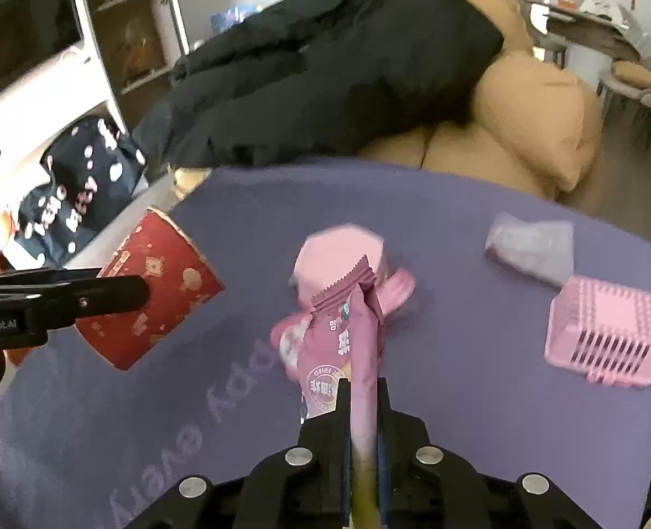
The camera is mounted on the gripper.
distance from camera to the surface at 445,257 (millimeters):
258
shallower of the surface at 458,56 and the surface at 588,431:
surface at 588,431
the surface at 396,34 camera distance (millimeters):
464
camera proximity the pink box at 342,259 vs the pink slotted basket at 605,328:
pink slotted basket
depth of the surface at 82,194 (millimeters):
1322
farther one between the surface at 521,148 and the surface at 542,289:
surface at 521,148
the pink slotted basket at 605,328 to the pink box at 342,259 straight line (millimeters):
174
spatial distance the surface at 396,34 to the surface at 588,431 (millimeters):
582
